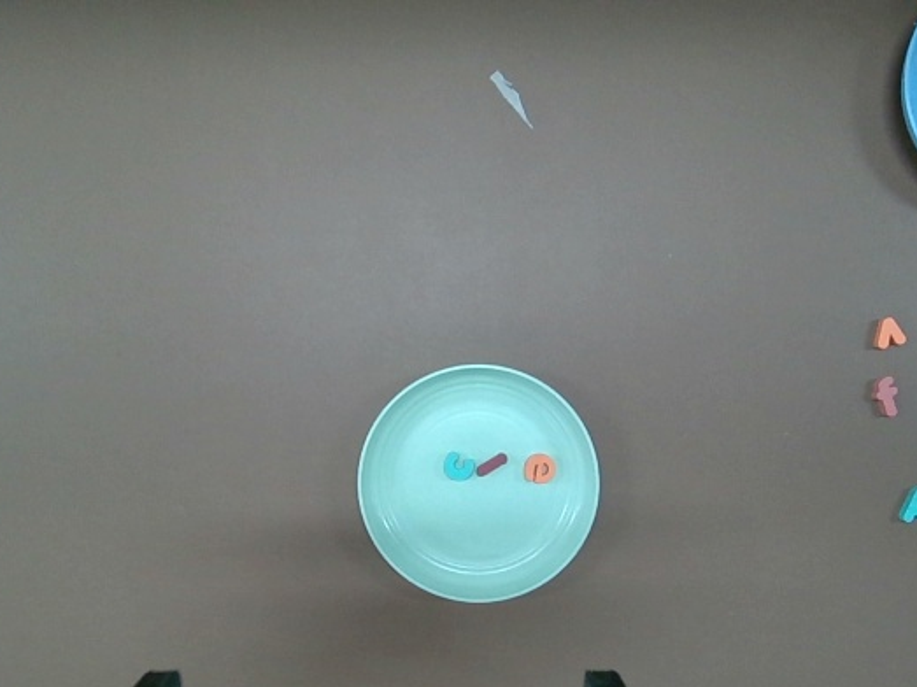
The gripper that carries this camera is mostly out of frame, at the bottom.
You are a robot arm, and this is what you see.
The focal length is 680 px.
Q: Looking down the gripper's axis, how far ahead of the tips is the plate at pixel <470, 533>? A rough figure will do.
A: 16 in from the fingertips.
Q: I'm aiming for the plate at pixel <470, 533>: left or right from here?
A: I'm going with right.
